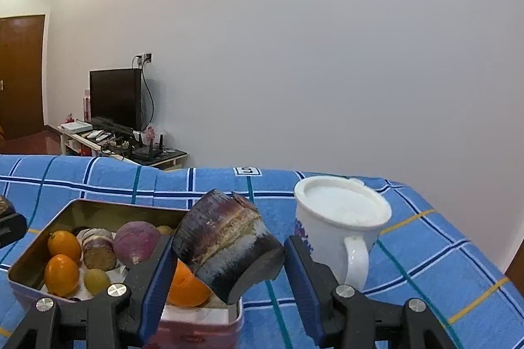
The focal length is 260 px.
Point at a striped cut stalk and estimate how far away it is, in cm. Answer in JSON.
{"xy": [227, 249], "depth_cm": 9.8}
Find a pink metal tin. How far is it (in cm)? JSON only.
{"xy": [209, 336], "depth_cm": 14.4}
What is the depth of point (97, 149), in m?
1.620
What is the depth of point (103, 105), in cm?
190.1
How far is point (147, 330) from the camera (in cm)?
6.7
